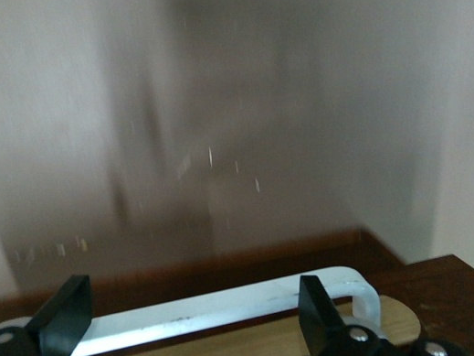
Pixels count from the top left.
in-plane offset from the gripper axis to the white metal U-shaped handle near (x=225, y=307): 13 millimeters right, 2 millimeters down
